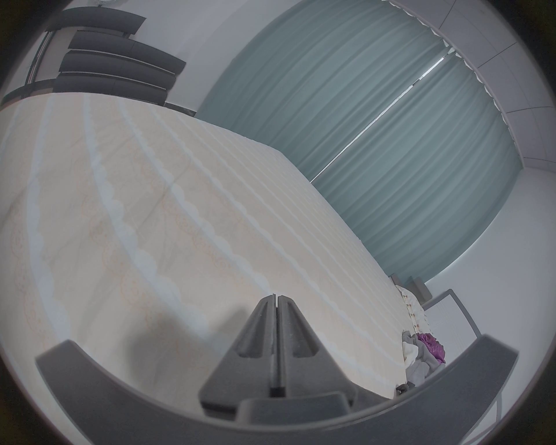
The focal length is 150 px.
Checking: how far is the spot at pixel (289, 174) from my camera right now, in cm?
70.0 cm
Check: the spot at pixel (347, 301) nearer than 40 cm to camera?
yes
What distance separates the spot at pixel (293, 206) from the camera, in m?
0.424 m
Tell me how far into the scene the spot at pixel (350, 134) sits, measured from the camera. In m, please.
1.107 m
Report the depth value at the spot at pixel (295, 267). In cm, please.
23.0 cm
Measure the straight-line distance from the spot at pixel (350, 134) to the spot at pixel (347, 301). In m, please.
1.331 m
